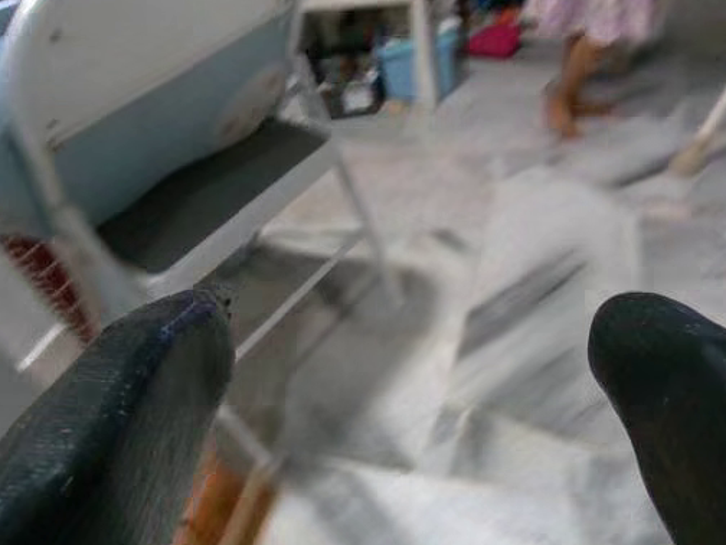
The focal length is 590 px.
Need depth of pixel column 163, row 178 from the camera. (in inches) Answer in JSON. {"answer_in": 33.0}
What depth would a depth sensor at the camera report for pixel column 75, row 388 (inches)? Answer in JSON. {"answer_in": 2.5}
Am I right that pixel column 659, row 459 is closer to the camera than pixel column 128, row 287, or not? Answer in JSON. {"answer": true}
distance from camera to pixel column 680, row 196 (inches)? Answer in JSON. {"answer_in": 48.1}
distance camera pixel column 41, row 196
(in inches) Answer in JSON. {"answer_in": 25.2}
So how far away from us is pixel column 477, row 319 in this picture (inches)? Answer in JSON. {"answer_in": 42.3}
